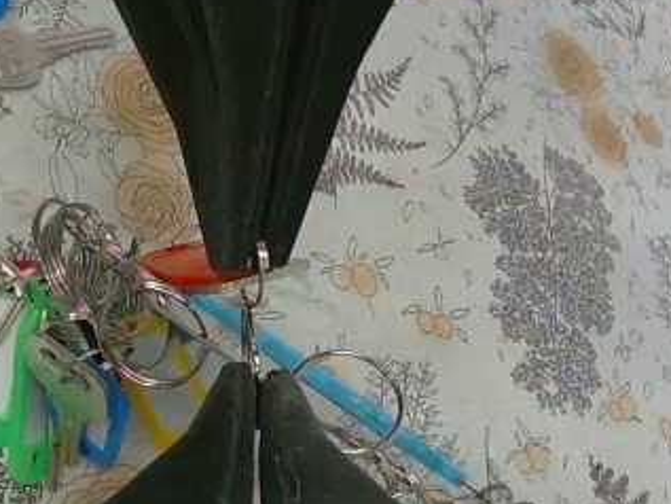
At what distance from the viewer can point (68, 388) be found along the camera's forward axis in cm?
19.1

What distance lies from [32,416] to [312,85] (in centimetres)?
12.4

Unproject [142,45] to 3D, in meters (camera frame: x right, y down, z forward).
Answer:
(-0.035, -0.037, 0.149)

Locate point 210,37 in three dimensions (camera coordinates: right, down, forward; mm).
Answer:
(-18, -30, 117)

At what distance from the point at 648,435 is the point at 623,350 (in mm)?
37

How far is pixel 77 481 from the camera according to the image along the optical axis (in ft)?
0.72

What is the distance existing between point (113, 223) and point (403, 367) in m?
0.11

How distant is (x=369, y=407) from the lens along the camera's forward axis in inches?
11.06

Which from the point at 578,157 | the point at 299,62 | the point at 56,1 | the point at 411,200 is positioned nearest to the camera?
the point at 299,62

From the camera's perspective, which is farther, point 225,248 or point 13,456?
point 13,456

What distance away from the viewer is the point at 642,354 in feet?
1.22

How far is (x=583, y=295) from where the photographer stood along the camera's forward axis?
0.36 meters

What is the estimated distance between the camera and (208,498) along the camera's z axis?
3.35 inches

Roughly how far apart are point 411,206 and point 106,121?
124 millimetres

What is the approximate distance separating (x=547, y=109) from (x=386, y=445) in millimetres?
201

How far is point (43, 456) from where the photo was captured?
0.21m

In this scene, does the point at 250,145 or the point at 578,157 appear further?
the point at 578,157

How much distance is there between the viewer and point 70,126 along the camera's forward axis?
0.866 feet

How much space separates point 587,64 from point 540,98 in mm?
51

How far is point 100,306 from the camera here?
17.6cm

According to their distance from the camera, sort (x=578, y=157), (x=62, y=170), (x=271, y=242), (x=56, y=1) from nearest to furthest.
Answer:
(x=271, y=242)
(x=62, y=170)
(x=56, y=1)
(x=578, y=157)

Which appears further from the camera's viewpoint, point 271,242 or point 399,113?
point 399,113

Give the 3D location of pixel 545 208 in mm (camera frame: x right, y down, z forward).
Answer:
(91, -19, 374)
